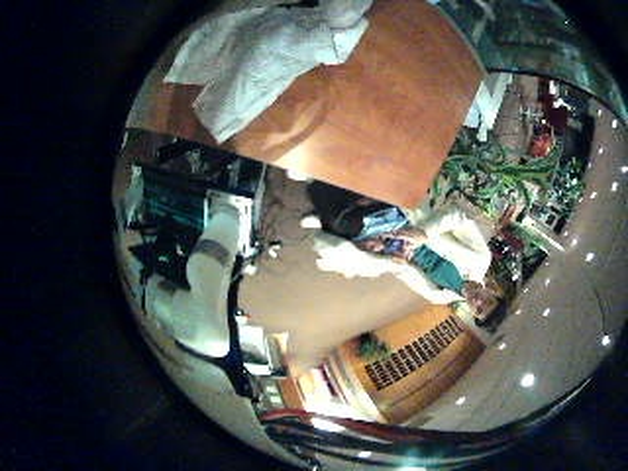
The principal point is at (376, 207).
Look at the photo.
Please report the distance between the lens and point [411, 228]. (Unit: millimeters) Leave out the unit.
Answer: 709
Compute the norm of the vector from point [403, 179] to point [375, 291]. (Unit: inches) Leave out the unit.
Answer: 97.2
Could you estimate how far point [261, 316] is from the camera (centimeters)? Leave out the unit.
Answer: 145.1
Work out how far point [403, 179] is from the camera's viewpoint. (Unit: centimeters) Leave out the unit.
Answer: 41.7
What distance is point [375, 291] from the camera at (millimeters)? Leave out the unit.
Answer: 2346
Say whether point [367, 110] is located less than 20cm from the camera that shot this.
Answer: No.
